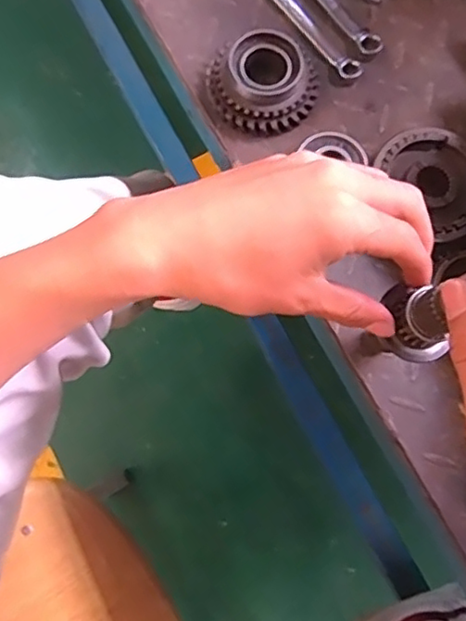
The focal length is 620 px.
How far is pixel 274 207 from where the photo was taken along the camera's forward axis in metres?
0.27

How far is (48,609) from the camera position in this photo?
599 mm

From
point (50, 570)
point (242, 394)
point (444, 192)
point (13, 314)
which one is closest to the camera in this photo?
point (13, 314)

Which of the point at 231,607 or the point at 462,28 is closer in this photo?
the point at 462,28

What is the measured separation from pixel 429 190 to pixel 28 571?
503 millimetres

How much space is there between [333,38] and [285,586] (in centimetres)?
84.2

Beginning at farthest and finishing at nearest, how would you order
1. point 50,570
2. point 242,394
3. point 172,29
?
point 242,394, point 50,570, point 172,29

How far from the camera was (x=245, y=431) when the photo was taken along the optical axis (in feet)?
3.30

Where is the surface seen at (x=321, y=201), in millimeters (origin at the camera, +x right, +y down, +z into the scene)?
(39, -48, 267)

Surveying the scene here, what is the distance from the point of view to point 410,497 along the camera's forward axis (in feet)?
2.94

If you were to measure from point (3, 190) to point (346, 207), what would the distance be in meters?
0.23

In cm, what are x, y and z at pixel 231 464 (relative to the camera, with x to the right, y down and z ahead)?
(-0.2, 24.8, 101.5)

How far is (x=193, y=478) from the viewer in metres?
1.01

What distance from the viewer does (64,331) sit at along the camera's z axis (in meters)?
0.31

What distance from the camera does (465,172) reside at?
1.303ft

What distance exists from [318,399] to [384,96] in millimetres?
473

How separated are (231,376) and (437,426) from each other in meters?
0.62

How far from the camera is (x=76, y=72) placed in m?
1.19

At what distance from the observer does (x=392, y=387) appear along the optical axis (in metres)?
0.39

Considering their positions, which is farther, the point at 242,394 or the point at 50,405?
the point at 242,394

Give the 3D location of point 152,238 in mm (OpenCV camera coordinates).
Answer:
(-36, -33, 277)

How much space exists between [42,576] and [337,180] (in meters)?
0.51

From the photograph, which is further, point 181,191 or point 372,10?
point 372,10
